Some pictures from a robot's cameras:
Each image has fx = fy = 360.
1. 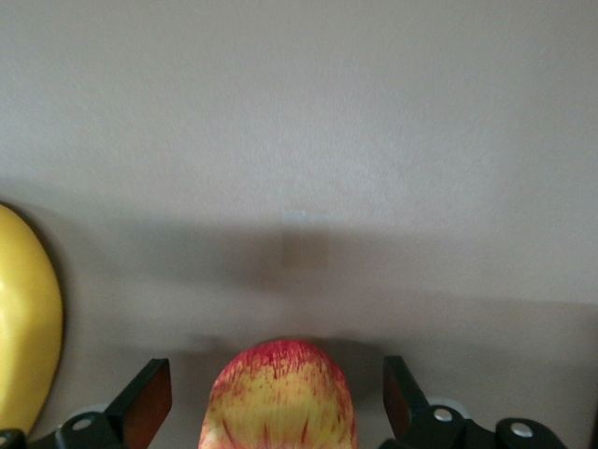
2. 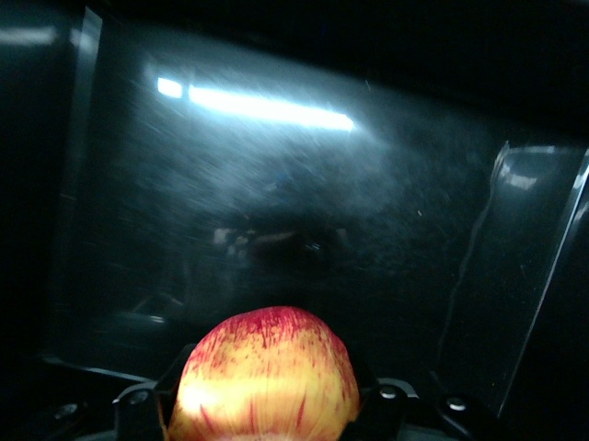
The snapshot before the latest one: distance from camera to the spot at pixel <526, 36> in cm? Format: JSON {"estimate_cm": 18.0}
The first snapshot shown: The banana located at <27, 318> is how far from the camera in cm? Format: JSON {"estimate_cm": 16.5}
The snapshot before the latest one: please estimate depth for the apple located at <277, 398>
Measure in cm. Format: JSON {"estimate_cm": 14.0}
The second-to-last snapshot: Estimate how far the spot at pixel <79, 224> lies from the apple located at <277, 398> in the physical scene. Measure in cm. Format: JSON {"estimate_cm": 13.4}
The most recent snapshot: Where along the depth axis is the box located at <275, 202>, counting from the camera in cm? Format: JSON {"estimate_cm": 21.2}
